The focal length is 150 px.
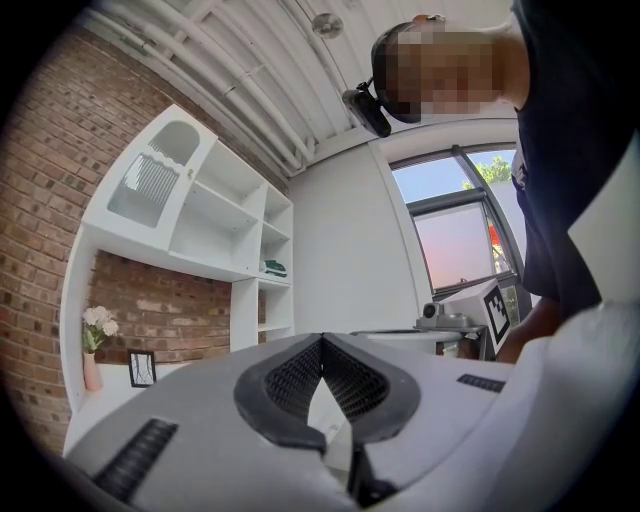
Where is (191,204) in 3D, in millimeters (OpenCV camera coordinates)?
(-667, -265, 610)

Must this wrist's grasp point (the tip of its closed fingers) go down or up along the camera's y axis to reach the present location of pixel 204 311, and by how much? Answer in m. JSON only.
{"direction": "down", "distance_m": 0.261}

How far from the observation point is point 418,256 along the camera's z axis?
96.4 cm

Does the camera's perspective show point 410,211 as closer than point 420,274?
No

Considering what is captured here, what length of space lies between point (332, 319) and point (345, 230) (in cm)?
73.0

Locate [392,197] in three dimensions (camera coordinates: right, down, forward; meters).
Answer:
(0.607, -0.505, 1.179)

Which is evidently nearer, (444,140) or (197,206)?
(197,206)

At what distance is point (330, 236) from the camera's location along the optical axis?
130.6cm

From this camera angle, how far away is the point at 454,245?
3.794 feet

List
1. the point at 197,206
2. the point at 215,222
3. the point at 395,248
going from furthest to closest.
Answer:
1. the point at 395,248
2. the point at 215,222
3. the point at 197,206

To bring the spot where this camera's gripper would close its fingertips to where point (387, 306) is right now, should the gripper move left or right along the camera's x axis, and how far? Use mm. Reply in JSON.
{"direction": "right", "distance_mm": 440}

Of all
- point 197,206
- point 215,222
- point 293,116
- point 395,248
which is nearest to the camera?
point 197,206

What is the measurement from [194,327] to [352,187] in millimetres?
1636

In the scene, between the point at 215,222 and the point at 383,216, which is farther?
the point at 383,216

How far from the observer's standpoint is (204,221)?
0.73 metres

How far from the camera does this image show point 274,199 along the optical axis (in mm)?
1118

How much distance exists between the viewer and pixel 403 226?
42.15 inches

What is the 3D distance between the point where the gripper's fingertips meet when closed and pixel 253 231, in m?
0.85

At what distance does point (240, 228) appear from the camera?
88.8cm

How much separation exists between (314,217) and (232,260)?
0.87m

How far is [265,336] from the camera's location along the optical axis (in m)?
0.95

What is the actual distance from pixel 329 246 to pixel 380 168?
3.091ft

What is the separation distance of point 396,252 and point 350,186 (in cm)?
79.9

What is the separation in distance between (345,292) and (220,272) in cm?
82.8

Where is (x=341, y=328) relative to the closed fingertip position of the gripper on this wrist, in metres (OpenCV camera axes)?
(0.135, 0.472, 0.917)

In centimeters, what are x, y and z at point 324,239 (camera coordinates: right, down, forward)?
(2.4, -14.7, 132.1)

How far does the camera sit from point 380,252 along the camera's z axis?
1.09 metres
